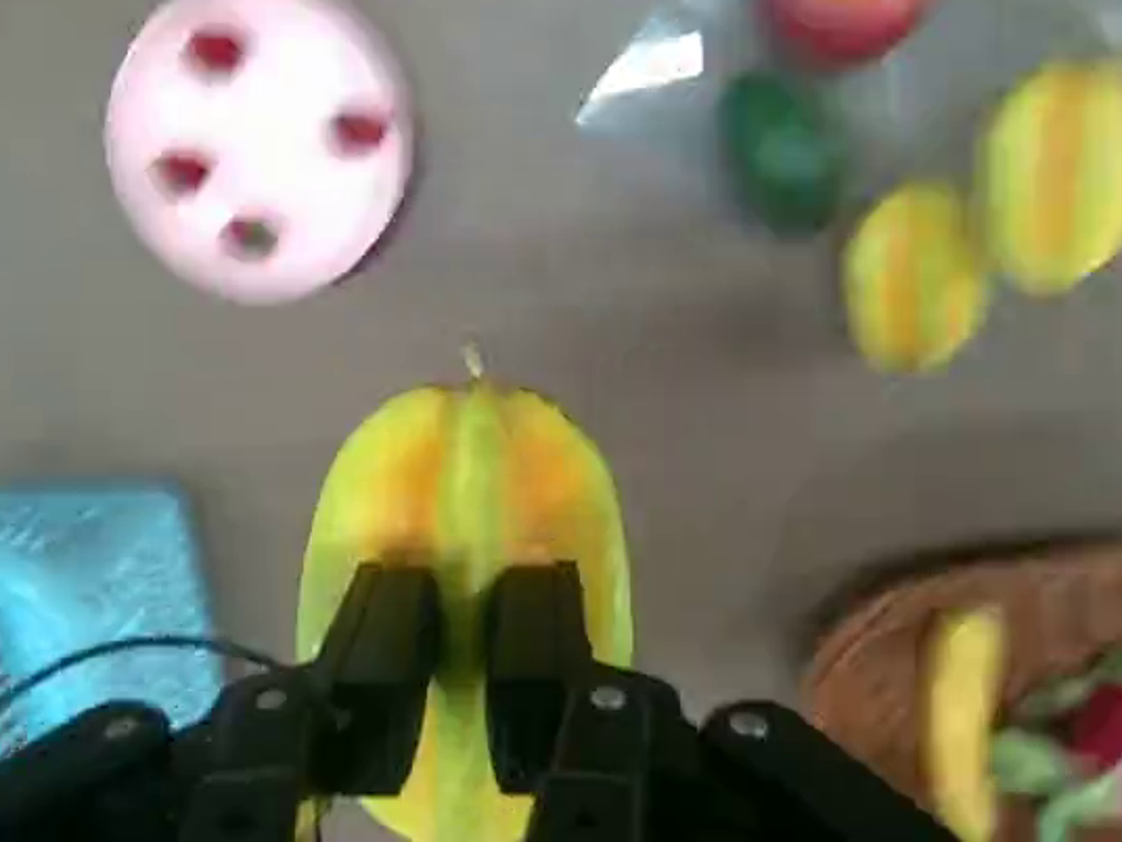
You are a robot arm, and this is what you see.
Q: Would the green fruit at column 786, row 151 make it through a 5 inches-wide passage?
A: yes
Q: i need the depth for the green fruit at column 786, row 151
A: 17.1 inches
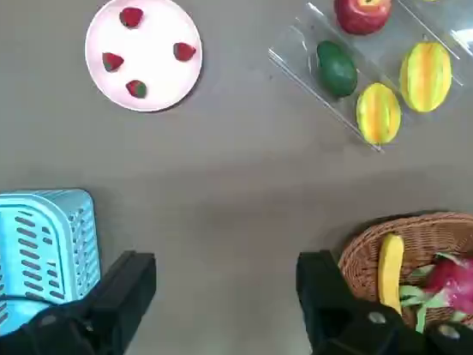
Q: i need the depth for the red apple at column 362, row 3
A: 17.4 inches
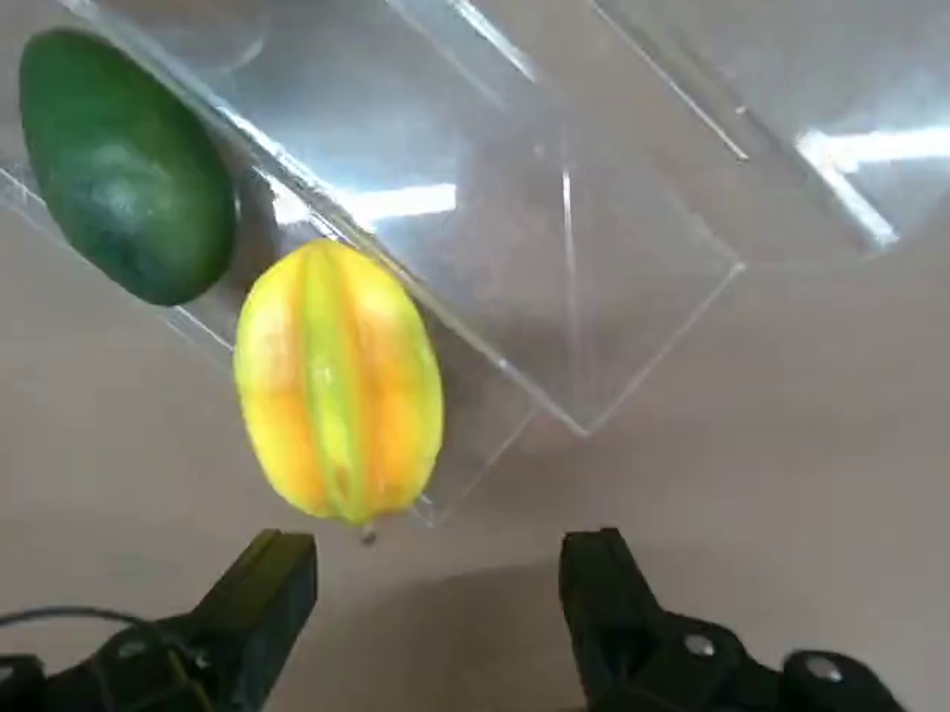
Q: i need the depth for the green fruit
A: 7.1 inches
